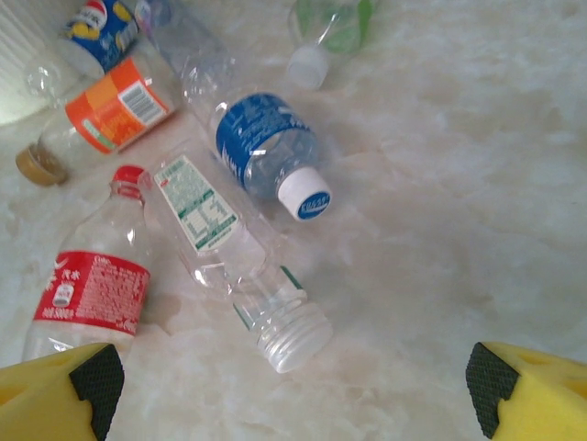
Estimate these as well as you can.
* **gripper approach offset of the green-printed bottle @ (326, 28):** 0.28 m
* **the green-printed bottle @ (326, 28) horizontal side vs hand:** right
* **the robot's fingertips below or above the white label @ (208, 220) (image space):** below
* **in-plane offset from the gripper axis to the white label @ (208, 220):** 0.05 m left, 0.02 m down
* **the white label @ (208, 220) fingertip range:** 0.14 m
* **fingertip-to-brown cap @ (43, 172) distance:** 0.35 m
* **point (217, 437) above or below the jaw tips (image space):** below
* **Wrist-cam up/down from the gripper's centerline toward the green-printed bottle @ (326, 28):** up
